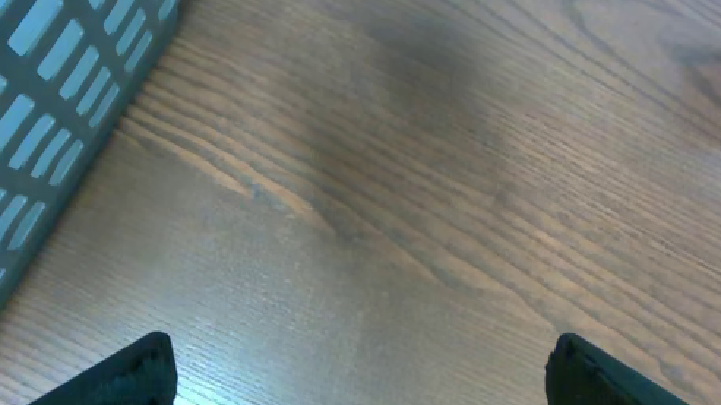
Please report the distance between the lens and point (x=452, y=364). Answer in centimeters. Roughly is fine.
It's 31 centimeters away.
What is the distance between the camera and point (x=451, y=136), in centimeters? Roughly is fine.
Approximately 34 centimeters.
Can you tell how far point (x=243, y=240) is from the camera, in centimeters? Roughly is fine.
30 centimeters.
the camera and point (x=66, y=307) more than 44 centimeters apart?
No
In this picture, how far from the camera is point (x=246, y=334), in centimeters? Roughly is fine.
The depth is 29 centimeters.
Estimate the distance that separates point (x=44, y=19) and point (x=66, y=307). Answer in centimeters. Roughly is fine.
Around 18 centimeters.
